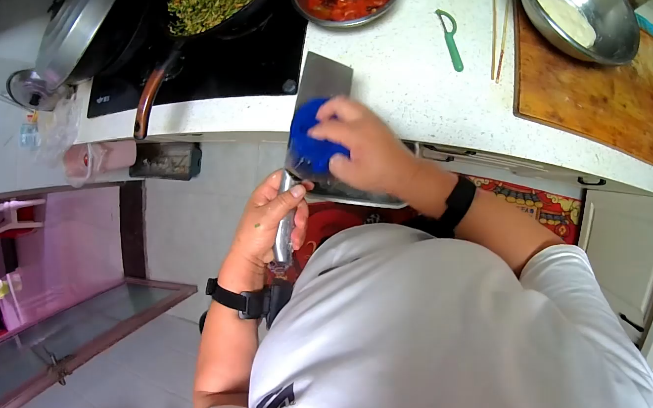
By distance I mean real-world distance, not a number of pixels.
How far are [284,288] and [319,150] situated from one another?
19.0cm

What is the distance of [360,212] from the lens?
1.266 metres

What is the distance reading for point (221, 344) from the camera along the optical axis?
33.8 cm

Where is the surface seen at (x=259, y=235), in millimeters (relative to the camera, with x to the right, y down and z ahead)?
(-81, 37, 360)

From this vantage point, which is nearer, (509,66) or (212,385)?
(212,385)

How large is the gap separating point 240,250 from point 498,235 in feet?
0.985

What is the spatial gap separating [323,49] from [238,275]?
453 millimetres

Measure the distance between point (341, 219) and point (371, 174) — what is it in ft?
3.011

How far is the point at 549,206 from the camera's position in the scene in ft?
3.689

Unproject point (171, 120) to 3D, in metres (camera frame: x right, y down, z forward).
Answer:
(-0.387, -0.212, 0.669)

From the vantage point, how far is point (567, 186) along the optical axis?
42.31 inches

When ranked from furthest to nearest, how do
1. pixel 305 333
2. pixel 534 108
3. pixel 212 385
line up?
pixel 534 108 → pixel 212 385 → pixel 305 333

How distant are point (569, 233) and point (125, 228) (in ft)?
8.244

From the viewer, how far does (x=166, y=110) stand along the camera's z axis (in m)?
0.673

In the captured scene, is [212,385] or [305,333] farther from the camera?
[212,385]

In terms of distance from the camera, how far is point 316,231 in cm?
127.1

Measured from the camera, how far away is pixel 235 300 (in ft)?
1.172

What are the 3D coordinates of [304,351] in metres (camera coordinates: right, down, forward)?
(-0.020, 0.118, 0.224)

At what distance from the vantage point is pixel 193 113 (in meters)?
0.645

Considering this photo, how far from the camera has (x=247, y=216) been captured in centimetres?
36.2

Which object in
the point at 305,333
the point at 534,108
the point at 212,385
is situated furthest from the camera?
the point at 534,108

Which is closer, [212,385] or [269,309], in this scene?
[212,385]

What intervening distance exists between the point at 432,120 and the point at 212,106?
0.468 metres
